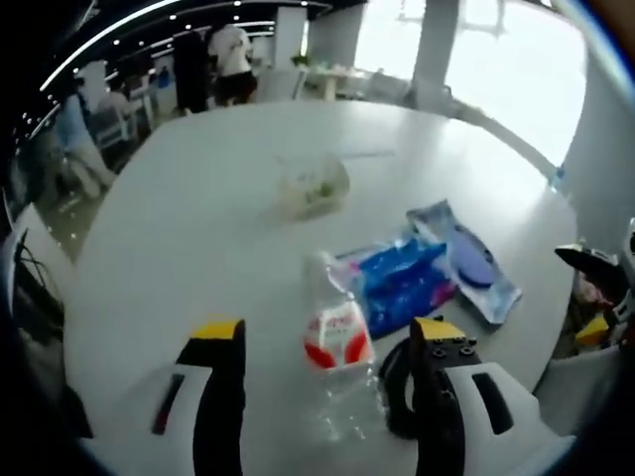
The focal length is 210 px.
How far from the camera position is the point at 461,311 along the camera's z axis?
0.683 ft

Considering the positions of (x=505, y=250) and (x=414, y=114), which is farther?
(x=414, y=114)

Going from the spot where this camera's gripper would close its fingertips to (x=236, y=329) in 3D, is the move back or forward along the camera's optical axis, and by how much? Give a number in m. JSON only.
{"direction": "back", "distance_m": 0.031}

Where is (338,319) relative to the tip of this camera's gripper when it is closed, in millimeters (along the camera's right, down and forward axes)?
(12, 14, 21)

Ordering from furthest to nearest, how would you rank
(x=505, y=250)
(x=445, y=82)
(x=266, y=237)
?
(x=445, y=82), (x=505, y=250), (x=266, y=237)

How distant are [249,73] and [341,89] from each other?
1.468 meters

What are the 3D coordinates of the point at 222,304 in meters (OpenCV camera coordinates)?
(-0.107, 0.075, 0.191)

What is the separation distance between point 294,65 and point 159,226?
3.498 m

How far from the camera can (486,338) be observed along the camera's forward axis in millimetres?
180

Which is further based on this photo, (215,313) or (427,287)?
(427,287)

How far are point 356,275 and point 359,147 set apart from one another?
0.394m

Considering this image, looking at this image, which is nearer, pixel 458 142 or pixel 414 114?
pixel 458 142

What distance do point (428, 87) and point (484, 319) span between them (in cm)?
152.4

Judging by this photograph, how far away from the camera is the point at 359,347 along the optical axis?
0.131m

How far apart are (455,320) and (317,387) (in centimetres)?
17.3

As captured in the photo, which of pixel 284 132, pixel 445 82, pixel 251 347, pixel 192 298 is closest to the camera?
pixel 251 347

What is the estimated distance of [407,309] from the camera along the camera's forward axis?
0.199 m

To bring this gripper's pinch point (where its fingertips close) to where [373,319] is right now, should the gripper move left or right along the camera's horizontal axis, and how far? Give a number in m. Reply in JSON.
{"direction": "right", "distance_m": 0.048}

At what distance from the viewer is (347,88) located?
2.449 metres

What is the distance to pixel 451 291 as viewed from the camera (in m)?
0.215

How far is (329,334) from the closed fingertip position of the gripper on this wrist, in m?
0.026

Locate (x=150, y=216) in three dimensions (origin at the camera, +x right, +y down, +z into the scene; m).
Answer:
(-0.294, -0.027, 0.261)

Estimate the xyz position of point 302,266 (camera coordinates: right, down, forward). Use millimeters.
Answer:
(-27, 38, 237)

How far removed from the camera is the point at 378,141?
0.534 meters

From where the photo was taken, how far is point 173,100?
9.214ft

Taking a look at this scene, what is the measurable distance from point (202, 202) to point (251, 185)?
87 mm

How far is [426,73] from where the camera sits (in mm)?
2050
